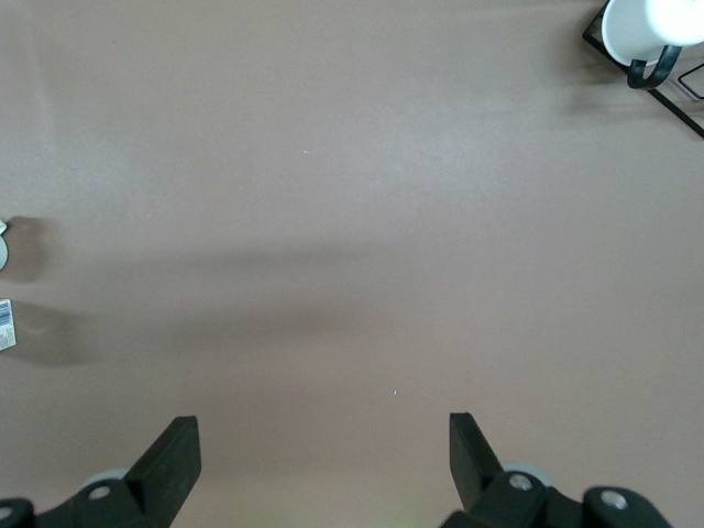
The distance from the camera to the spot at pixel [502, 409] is 64 cm.
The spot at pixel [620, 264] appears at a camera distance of 60 cm.
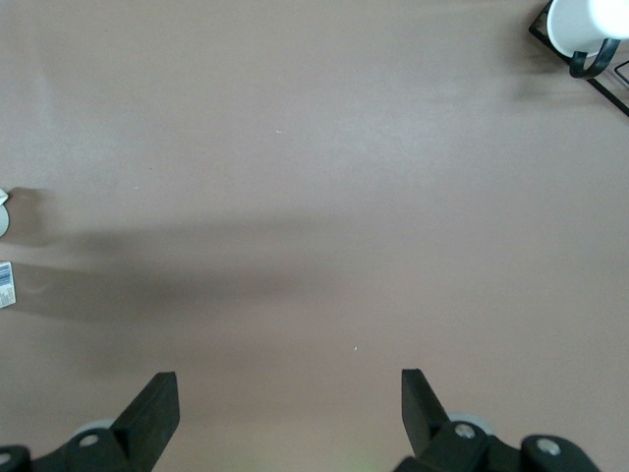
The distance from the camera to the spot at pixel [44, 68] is 58 cm.
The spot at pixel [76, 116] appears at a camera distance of 59 cm.
